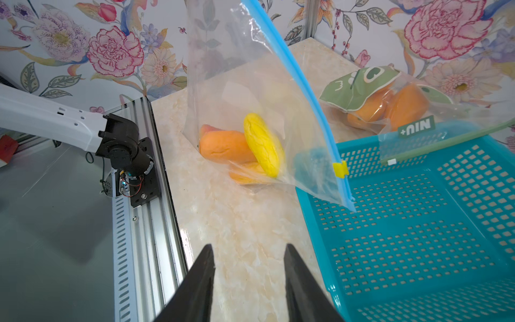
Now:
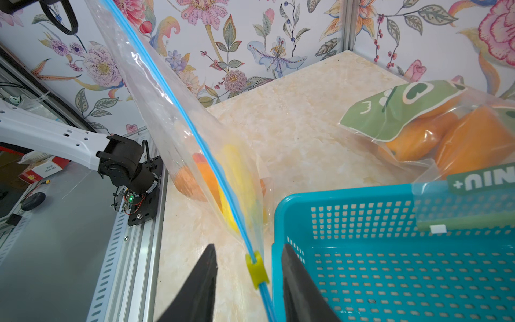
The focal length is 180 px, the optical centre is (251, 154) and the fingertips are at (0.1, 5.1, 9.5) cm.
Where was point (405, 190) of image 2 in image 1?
[374, 139]
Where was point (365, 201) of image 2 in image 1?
[350, 150]
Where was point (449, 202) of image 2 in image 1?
[397, 144]
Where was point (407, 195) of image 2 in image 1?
[375, 142]
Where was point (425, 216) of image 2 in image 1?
[384, 155]
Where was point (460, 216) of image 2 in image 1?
[403, 152]
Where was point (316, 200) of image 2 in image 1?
[318, 153]
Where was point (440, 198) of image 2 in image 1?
[392, 143]
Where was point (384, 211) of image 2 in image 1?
[360, 156]
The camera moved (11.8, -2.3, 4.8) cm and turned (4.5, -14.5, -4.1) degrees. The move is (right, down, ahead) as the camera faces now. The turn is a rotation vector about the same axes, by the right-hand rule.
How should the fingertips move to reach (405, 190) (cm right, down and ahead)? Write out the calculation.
Match in image 1: (374, 139)
Lens distortion: small
Corrected for the turn = (374, 139) rotated by (-4.5, 14.5, 4.1) degrees = (457, 164)
Parallax in x = 457 - 405 = 52 px
Pixels from centre = 457 - 251 = 206 px
Depth = (focal length * move right - pixels from centre * move ahead) / parallax = (180 * 11.8 - 206 * 4.8) / 52 = (2124 - 988.8) / 52 = 1135.2 / 52 = 21.8 cm
Right of the camera ~ 18.7 cm
Down from the camera ~ 4.0 cm
From the fingertips = (right, down, depth) - fingertips = (18.7, 4.0, 21.8) - (0.1, 5.1, 9.5) = (18.6, -1.1, 12.3) cm
Would closing now pinch that exact spot? no
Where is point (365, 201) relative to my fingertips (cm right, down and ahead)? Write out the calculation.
Match in image 1: (350, 150)
Lens distortion: small
Corrected for the turn = (350, 150) rotated by (-4.5, 14.5, 4.1) degrees = (421, 175)
Parallax in x = 421 - 365 = 56 px
Pixels from centre = 421 - 251 = 170 px
Depth = (focal length * move right - pixels from centre * move ahead) / parallax = (180 * 11.8 - 170 * 4.8) / 56 = (2124 - 816) / 56 = 1308 / 56 = 23.4 cm
Right of the camera ~ 14.8 cm
Down from the camera ~ 5.7 cm
From the fingertips = (right, down, depth) - fingertips = (14.8, 5.7, 23.4) - (0.1, 5.1, 9.5) = (14.7, 0.6, 13.9) cm
Would closing now pinch that exact spot? no
